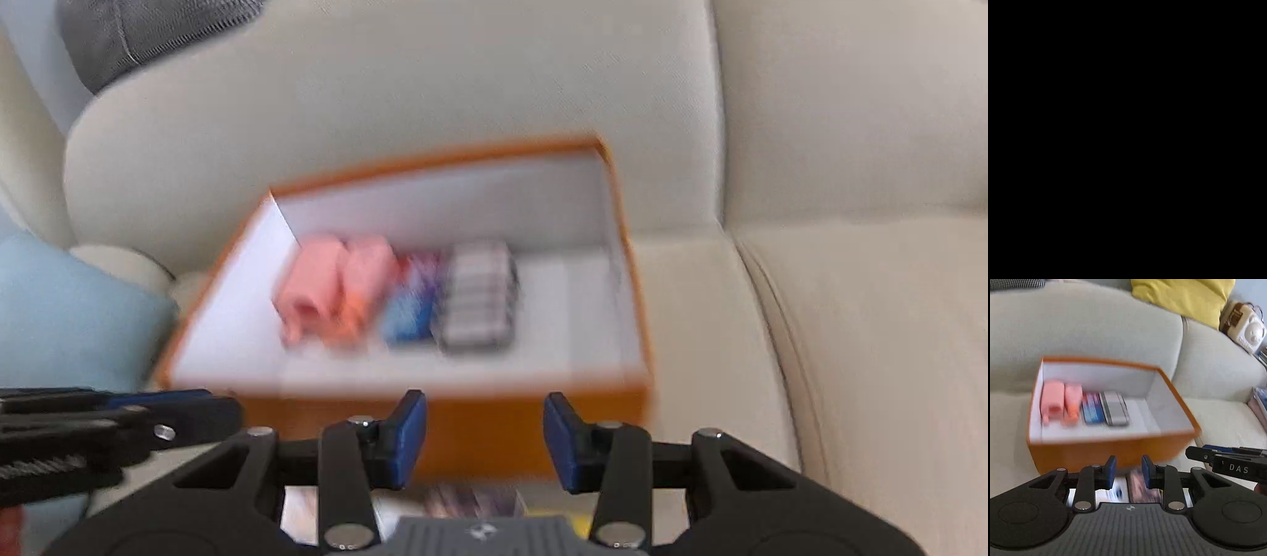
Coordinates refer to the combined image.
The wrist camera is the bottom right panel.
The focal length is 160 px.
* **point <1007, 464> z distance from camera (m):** 0.240
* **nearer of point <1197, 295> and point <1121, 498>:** point <1121, 498>
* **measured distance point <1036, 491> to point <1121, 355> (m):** 0.403
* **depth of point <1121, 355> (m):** 0.409
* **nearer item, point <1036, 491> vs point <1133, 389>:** point <1036, 491>
